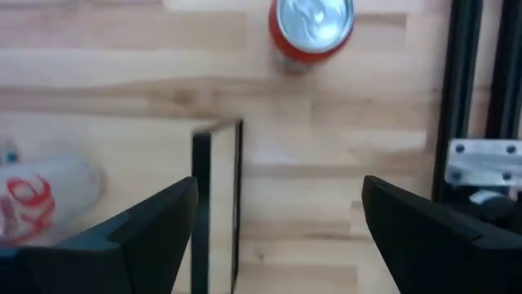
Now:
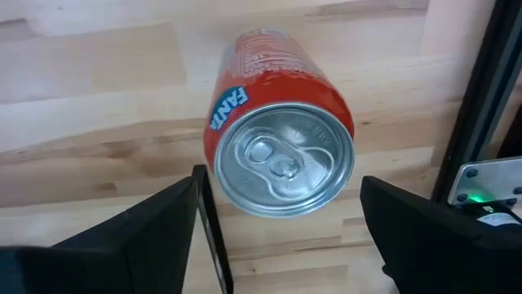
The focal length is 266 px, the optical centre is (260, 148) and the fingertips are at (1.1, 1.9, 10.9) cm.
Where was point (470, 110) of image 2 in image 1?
[447, 95]
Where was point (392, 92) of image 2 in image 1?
[389, 78]
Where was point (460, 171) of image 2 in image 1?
[450, 147]
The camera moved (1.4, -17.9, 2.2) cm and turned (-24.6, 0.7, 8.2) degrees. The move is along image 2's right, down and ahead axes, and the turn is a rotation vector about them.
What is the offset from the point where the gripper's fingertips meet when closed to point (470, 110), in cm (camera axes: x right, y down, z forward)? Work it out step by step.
Match in image 1: (447, 95)
Lens distortion: small
Without the rotation = (447, 95) rotated by (24.6, -0.7, -8.2) degrees = (465, -78)
Shift in y = -78 - 110 = -188 px
Pixels from centre = -78 - 148 = -226 px
Depth = (focal length · move down - pixels from centre · move ahead) / shift = (266 · (-17.9) - (-226) · 2.2) / (-188) = (-4761.4 - (-497.2)) / (-188) = -4264.2 / (-188) = 22.7 cm
Right of the camera ≈ 18.2 cm
Down from the camera ≈ -3.2 cm
Offset = (right, down, depth) - fingertips = (18.2, -3.2, 22.7) - (1.1, 1.9, 10.9) = (17.1, -5.1, 11.8) cm
If I closed now, would that point be between the fingertips? no
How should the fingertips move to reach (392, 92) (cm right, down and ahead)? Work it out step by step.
Match in image 1: (389, 78)
Lens distortion: small
Without the rotation = (389, 78) rotated by (24.6, -0.7, -8.2) degrees = (395, -94)
Shift in y = -94 - 92 = -186 px
Pixels from centre = -94 - 148 = -242 px
Depth = (focal length · move down - pixels from centre · move ahead) / shift = (266 · (-17.9) - (-242) · 2.2) / (-186) = (-4761.4 - (-532.4)) / (-186) = -4229 / (-186) = 22.7 cm
Right of the camera = (x - centre x) · depth / focal length = (392 - 260) · 22.7 / 266 = 11.3 cm
Down from the camera = (y - centre y) · depth / focal length = (92 - 148) · 22.7 / 266 = -4.8 cm
Offset = (right, down, depth) - fingertips = (11.3, -4.8, 22.7) - (1.1, 1.9, 10.9) = (10.2, -6.7, 11.8) cm
If I closed now, would that point be between the fingertips? no
